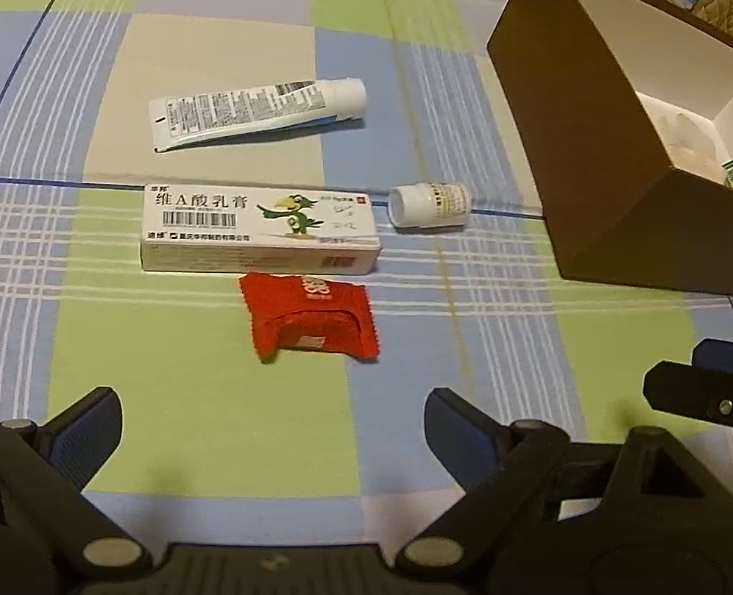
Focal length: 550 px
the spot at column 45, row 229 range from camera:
10.4 inches.
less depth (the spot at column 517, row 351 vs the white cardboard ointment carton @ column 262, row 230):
The white cardboard ointment carton @ column 262, row 230.
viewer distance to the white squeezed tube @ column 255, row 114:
13.0 inches.
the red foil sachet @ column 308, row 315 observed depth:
10.6 inches.
